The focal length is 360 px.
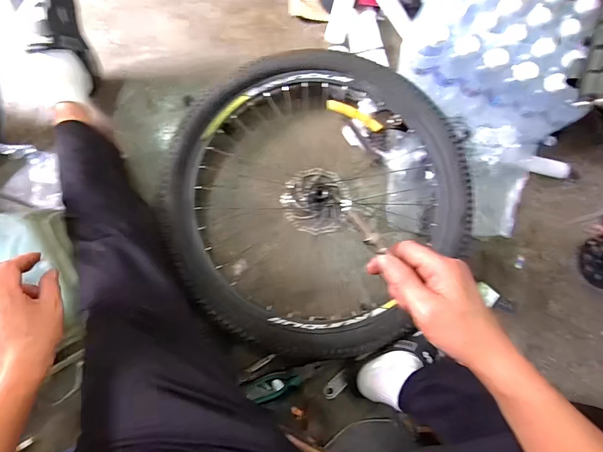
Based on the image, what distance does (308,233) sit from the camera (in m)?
0.81

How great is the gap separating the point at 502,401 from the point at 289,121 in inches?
25.87

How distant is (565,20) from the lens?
2.265ft

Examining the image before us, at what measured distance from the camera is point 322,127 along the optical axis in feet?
2.67

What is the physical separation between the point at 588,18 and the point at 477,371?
71.3 cm

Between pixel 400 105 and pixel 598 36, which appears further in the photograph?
pixel 400 105

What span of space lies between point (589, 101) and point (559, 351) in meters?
0.56

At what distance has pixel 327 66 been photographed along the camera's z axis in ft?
2.55

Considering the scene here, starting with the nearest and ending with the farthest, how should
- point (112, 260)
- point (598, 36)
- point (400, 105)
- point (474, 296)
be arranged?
1. point (474, 296)
2. point (112, 260)
3. point (598, 36)
4. point (400, 105)

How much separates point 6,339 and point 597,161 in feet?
3.97

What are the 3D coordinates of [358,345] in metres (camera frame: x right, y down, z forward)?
(0.114, 0.236, 0.708)

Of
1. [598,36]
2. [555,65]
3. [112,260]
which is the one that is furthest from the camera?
[555,65]

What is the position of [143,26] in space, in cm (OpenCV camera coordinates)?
(-38.0, -48.2, 86.2)

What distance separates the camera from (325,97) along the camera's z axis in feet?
2.62

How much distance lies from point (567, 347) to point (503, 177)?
42.4 centimetres

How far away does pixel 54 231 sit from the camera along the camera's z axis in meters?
0.61

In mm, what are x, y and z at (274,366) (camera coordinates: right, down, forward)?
(-57, 294, 749)

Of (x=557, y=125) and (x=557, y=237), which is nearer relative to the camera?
(x=557, y=125)

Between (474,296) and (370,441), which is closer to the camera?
(474,296)

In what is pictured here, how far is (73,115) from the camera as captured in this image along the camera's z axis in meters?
0.71

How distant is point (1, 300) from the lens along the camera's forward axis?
1.285ft

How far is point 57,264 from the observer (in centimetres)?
57.2

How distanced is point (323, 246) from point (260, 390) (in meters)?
0.33
